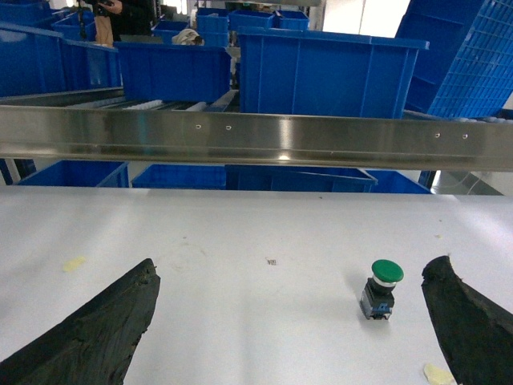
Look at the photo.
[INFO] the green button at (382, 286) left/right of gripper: Right.
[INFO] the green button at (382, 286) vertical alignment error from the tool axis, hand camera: 212 mm down.
